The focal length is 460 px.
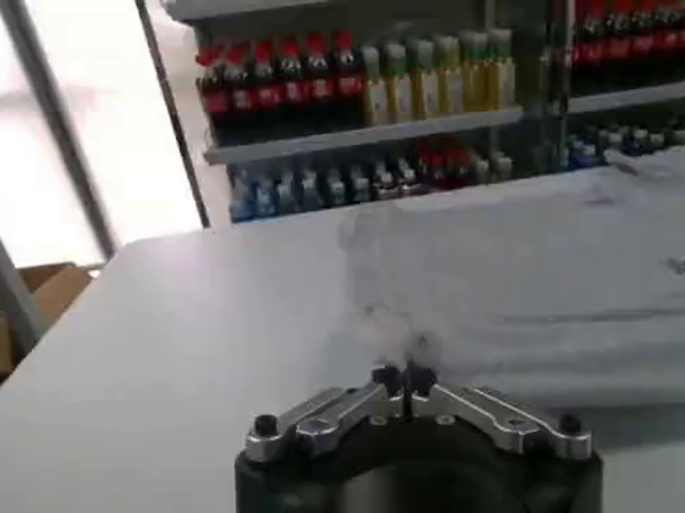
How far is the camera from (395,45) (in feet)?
4.108

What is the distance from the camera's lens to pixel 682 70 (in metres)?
1.273

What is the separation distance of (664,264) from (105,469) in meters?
0.419

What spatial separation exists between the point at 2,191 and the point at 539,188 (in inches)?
84.89

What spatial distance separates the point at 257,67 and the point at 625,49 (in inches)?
39.80

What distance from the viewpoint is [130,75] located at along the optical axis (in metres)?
1.772

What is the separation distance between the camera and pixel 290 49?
122.5cm

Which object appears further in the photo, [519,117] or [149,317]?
[519,117]

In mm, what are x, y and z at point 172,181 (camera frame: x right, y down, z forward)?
(-697, -306, 1950)

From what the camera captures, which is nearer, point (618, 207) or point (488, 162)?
point (618, 207)

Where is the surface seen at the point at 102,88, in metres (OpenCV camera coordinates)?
(-0.895, -0.629, 1.789)

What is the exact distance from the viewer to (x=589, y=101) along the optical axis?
1246 mm

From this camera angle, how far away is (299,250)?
48.7 centimetres

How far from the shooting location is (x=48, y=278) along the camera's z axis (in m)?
1.989

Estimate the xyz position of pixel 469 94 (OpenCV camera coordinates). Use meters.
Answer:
(0.355, -0.453, 1.266)

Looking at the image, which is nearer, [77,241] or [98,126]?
[98,126]

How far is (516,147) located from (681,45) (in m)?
0.522

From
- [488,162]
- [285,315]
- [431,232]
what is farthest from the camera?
[488,162]

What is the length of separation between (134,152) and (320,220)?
1.611 meters

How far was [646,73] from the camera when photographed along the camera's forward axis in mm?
1271

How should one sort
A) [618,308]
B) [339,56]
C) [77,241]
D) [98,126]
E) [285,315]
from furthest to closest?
[77,241] > [98,126] > [339,56] > [285,315] > [618,308]

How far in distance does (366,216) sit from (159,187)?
5.426 ft

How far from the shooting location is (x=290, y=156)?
150.9cm
